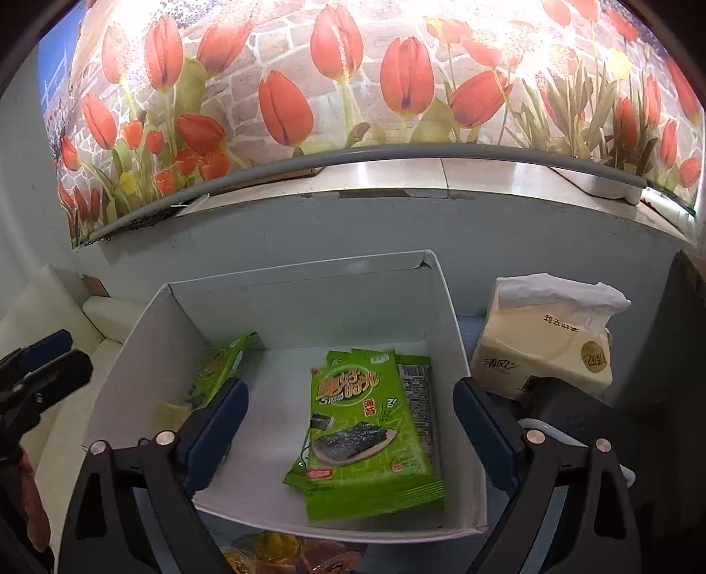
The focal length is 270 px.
So is the tissue pack @ (547, 336) further from the camera than 10 centimeters, would you say? Return a boolean.
true
Depth estimate for the spot at (287, 457), please. Tell me briefly.
It's about 22.1 centimeters away.
How far does the spot at (539, 141) sit from the tissue pack @ (547, 336)? Tell me briefly.
About 23.8 centimeters.
How far is the spot at (440, 454) from where the picture was taken? Tell me briefly.
Estimated at 19.7 centimeters.
For the spot at (246, 430) and the spot at (533, 249), which is farther from the camera? Tell me briefly.
The spot at (533, 249) is the farther one.
What's the z-distance of the spot at (254, 365) from the camera? Tell me briefly.
That's 30.3 centimeters.
So is the spot at (539, 141) further from the camera than 50 centimeters, would you say? Return a boolean.
false
Depth reading at the spot at (471, 296)? Tell me briefly.
The depth is 38.5 centimeters.
